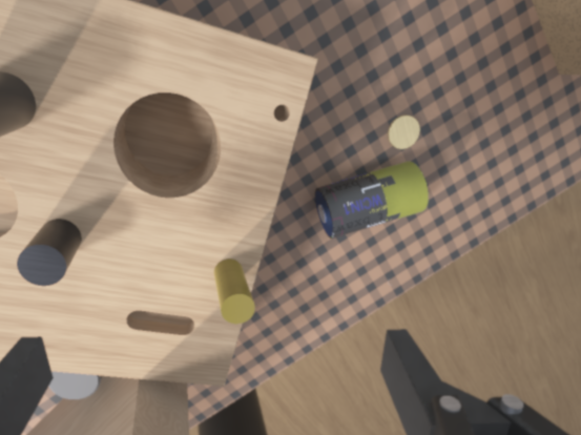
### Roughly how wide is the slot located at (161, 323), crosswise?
About 12 mm

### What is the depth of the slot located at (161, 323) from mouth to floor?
About 10 mm

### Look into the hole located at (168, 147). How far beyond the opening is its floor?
About 45 mm

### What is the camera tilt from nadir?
About 24 degrees

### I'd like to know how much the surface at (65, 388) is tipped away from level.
About 0 degrees

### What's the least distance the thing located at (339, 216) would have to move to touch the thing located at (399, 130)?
About 10 mm

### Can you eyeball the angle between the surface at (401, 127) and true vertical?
About 90 degrees

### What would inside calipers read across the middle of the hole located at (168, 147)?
About 46 mm

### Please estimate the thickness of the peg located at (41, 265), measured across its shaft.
About 18 mm

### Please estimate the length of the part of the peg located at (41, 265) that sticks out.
About 30 mm

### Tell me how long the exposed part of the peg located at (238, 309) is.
About 36 mm

